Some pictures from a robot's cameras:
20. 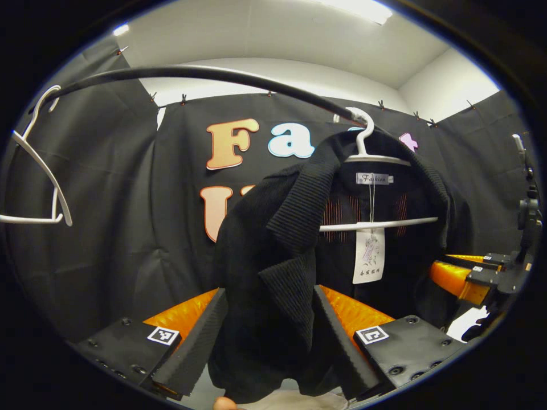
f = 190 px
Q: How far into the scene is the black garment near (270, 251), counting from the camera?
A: The camera is 195 millimeters from the black garment near (270, 251).
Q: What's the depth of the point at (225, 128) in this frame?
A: I'd estimate 895 millimeters.
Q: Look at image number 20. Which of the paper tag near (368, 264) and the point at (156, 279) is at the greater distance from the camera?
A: The point at (156, 279) is the more distant one.
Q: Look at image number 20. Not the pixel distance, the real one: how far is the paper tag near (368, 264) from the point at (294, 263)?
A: Around 124 millimeters, point to point.
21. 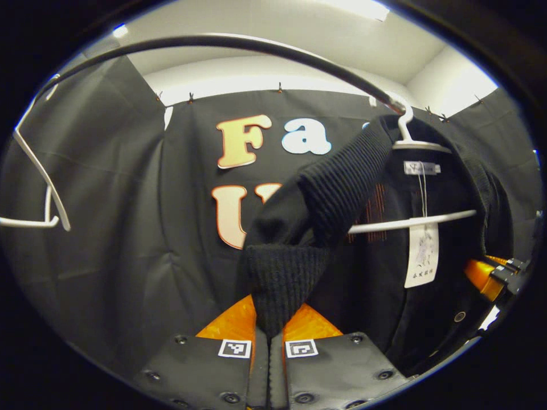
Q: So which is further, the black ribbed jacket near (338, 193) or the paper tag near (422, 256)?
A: Looks like the paper tag.
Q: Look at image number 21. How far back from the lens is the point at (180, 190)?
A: Approximately 830 millimeters.
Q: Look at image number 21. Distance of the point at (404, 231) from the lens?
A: 156 millimeters.
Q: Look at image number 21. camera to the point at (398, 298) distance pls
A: About 144 millimeters.
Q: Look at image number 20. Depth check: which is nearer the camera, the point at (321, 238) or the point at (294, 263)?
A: The point at (294, 263) is nearer.
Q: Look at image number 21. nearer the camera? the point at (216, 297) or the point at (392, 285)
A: The point at (392, 285) is nearer.
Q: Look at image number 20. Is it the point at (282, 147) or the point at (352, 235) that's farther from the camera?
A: The point at (282, 147) is deeper.
